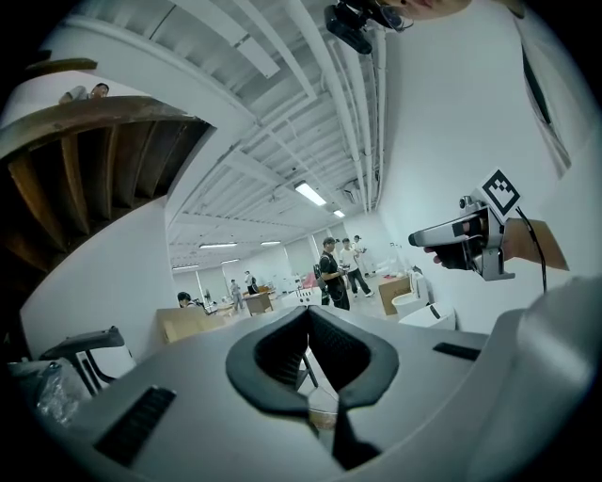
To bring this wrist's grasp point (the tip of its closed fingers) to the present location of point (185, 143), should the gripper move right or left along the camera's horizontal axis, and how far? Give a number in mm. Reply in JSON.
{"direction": "left", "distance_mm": 1073}

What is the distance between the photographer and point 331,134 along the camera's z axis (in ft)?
4.95

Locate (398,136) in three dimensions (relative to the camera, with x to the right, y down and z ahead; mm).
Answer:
(1053, -1123, 1185)

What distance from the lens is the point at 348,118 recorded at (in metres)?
0.95

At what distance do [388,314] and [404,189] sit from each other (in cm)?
226.7

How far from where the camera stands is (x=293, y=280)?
16.162ft

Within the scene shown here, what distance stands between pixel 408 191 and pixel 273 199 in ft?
6.33

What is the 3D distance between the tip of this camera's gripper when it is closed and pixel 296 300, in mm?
3990

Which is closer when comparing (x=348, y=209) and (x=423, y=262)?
(x=423, y=262)

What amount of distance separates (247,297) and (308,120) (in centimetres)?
518.1

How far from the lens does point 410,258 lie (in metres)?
2.59

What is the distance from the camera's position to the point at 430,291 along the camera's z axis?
71.14 inches

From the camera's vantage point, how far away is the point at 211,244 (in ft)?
11.06

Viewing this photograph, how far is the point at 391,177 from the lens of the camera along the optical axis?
2.02 metres

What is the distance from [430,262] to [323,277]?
1.73 metres

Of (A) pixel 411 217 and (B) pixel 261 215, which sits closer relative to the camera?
(A) pixel 411 217

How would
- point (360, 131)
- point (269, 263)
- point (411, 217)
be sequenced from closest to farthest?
point (360, 131) → point (411, 217) → point (269, 263)

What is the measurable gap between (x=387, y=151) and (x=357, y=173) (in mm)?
560

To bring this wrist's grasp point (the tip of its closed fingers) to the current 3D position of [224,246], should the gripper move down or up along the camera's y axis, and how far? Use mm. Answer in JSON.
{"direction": "down", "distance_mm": 151}

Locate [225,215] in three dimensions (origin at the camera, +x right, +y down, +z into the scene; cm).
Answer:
(-165.9, -51.6, 281.9)

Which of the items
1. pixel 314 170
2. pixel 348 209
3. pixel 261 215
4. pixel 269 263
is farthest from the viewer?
pixel 269 263

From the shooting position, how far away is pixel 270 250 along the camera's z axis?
532.5 centimetres

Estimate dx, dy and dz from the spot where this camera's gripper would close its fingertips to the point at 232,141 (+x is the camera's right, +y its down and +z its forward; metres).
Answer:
(-0.602, -0.886, 0.894)

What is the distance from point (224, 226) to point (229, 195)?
1.06 meters

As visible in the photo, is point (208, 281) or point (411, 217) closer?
point (411, 217)

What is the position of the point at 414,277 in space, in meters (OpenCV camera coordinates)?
(1.765, 0.604, 1.866)

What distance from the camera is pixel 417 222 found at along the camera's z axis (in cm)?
166.3
